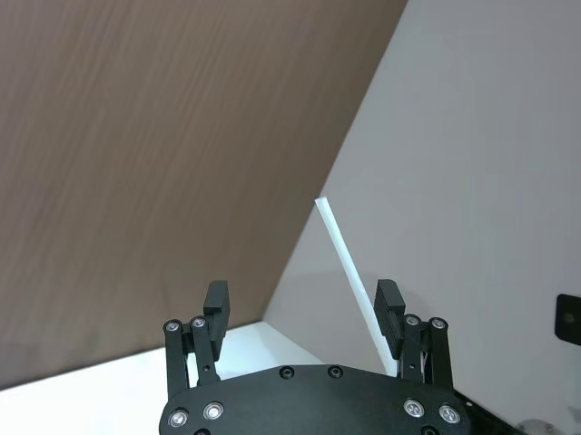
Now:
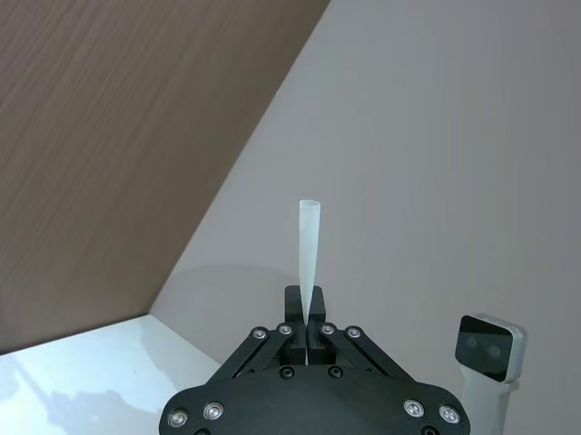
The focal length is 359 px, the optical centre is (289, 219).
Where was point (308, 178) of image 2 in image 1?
[396, 185]
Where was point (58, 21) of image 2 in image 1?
[182, 93]
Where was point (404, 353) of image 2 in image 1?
[517, 356]
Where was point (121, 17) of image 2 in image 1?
[223, 78]
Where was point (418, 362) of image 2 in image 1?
[535, 365]
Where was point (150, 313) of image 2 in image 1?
[263, 319]
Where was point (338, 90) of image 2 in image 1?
[418, 97]
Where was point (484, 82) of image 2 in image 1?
out of view
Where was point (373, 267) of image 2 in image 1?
[473, 267]
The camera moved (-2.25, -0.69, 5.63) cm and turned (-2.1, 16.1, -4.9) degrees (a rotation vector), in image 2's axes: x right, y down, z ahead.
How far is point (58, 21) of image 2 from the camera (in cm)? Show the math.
In image 1: (182, 93)
Lens distortion: small
Without the rotation = (182, 93) rotated by (2.1, -16.1, 4.9) degrees = (70, 45)
Parallax in y = 45 - 21 = 24 px
Pixels from centre = 45 - 219 = -174 px
Depth = (focal length * move down - pixels from centre * move ahead) / parallax = (359 * (-0.69) - (-174) * 5.63) / 24 = (-247.71 - (-979.62)) / 24 = 731.91 / 24 = 30.5 cm
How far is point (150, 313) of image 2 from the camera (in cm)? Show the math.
In image 1: (263, 319)
Lens distortion: small
Without the rotation = (263, 319) rotated by (2.1, -16.1, 4.9) degrees = (149, 304)
Parallax in y = 304 - 313 = -9 px, too small to triangulate
Depth by eye ~ 76.2 cm
